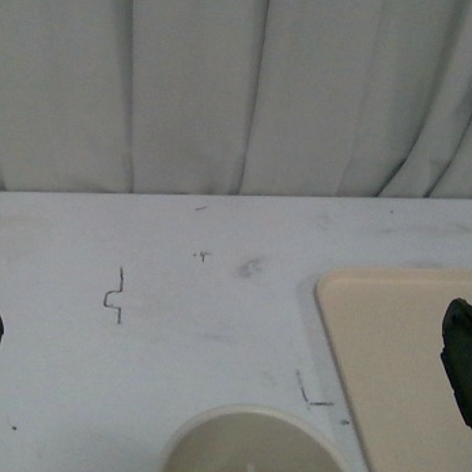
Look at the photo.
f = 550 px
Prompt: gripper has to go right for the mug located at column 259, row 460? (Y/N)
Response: Y.

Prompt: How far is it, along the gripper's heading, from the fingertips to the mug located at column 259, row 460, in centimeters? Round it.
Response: About 11 centimeters.

